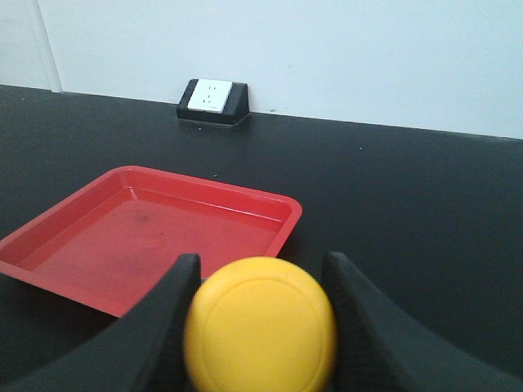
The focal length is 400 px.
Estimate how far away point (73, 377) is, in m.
0.061
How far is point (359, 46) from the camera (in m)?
0.815
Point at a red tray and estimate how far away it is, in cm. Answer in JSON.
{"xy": [99, 249], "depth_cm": 53.7}
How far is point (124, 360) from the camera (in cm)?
6.7
